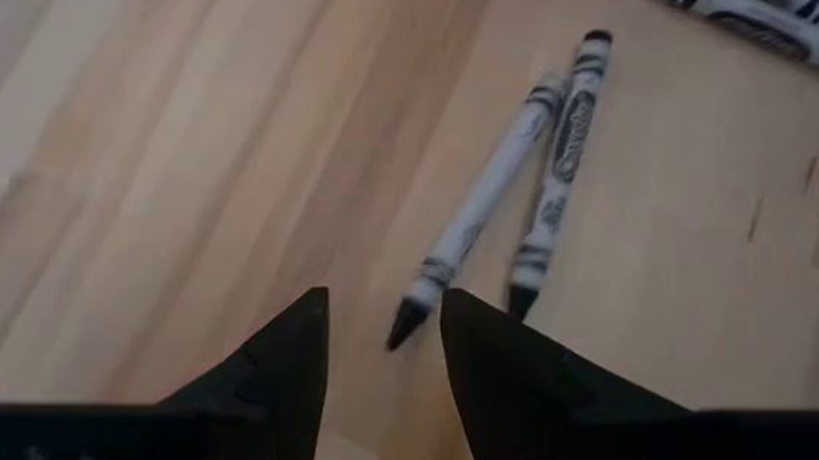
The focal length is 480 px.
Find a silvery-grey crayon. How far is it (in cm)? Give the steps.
Location: (545, 98)
Edges: (389, 348), (561, 76)
Size in pixels = sqrt((561 - 389)^2 + (348 - 76)^2) = 322 px
Actual size ≈ 9.3 cm
Distance from the camera = focal length * actual size / size in pixels = 480 * 9.3 / 322 = 13.9 cm
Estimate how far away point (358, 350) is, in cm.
13.2
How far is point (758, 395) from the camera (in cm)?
12.2
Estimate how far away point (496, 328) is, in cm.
8.3
